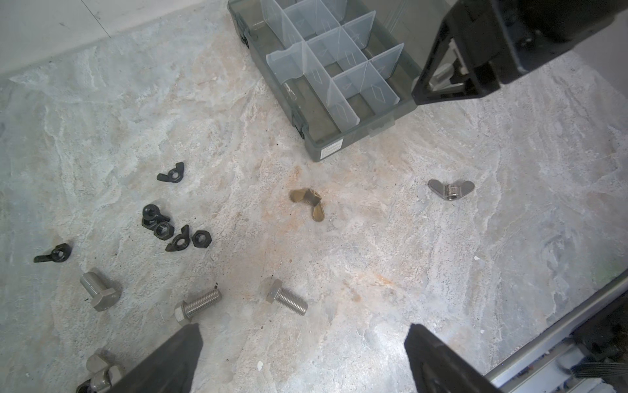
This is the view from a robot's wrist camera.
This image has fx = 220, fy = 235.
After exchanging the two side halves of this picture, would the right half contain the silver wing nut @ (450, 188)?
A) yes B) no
B
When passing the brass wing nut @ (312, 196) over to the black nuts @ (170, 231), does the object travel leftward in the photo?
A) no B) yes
B
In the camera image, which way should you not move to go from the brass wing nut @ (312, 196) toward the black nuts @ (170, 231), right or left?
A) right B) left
A
